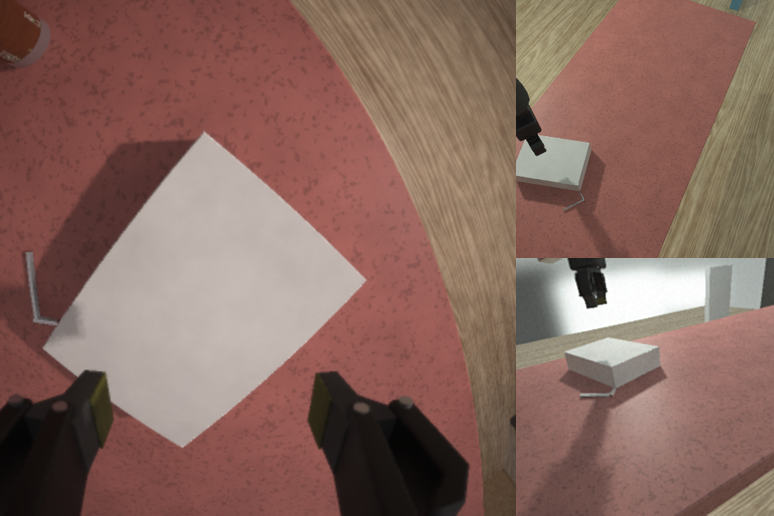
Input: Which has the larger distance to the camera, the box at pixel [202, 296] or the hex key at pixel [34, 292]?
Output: Looks like the hex key.
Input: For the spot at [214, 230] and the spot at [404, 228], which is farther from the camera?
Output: Looks like the spot at [404, 228].
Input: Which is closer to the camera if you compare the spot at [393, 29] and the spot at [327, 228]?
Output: I'd say the spot at [327, 228].
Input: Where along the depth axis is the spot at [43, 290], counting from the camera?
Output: 0.226 metres, roughly.
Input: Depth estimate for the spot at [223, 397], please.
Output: 0.211 metres or so.
